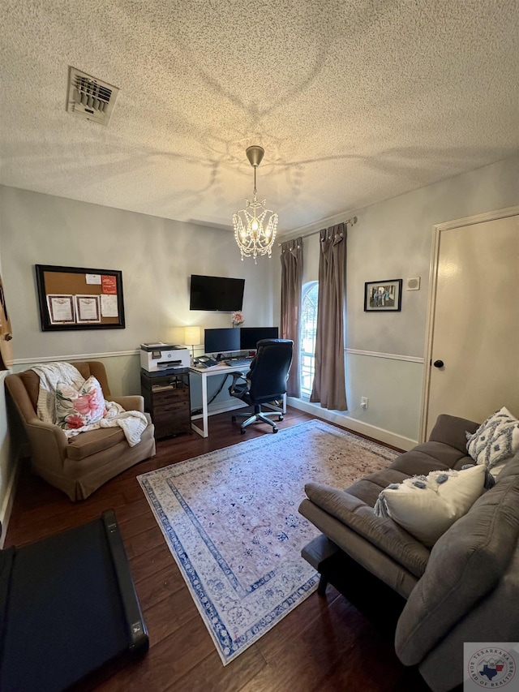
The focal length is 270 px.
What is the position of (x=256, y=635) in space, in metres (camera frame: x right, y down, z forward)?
(-0.01, 1.31, 1.23)

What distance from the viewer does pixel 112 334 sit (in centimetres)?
318

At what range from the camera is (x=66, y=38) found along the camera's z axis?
1.17m

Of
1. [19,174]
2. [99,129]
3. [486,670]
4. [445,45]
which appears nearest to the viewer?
[486,670]

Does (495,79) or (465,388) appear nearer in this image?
(495,79)

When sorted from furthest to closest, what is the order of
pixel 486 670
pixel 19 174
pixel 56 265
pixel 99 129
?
pixel 56 265, pixel 19 174, pixel 99 129, pixel 486 670

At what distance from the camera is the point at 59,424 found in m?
2.39

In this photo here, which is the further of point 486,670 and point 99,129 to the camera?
point 99,129

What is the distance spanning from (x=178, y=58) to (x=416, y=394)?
309 centimetres

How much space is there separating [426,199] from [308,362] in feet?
7.74

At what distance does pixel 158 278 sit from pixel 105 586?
9.64 ft

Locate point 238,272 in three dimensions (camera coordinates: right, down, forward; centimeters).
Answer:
(-32, -108, 404)

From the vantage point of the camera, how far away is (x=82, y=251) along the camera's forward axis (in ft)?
9.58

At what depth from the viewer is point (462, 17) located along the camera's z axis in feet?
3.59

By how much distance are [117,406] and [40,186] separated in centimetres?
220

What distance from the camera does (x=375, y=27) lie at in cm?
114

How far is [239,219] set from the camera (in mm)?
2184

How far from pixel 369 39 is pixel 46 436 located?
3.10 metres

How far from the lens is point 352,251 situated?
10.6 ft

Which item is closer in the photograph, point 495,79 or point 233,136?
point 495,79

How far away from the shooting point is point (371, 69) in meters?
1.32

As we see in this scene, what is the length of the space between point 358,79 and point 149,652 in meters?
2.85

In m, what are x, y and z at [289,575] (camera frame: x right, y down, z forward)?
(0.17, 1.28, 1.52)
